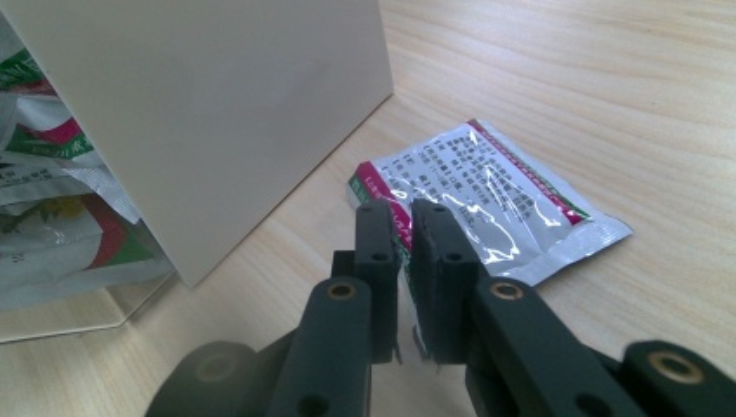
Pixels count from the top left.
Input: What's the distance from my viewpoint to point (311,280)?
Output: ~137 mm.
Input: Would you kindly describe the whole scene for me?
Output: A dark gripper with two fingers reaches in from the bottom of the view, over a light wood-grain surface. Just beyond its fingertips lies a silvery packet with magenta and green trim and dark printed text. On the left, a plain pale panel stands beside a clear-edged holder containing several similar packets.
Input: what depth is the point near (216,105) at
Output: ~116 mm.
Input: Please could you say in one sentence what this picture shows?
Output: The picture shows a dark two-fingered gripper in front of a shiny printed packet on a light wood-grain surface, with more packets stacked behind a pale panel on the left.
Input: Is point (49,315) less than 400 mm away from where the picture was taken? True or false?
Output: True.
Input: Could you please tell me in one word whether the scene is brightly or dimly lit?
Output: Brightly
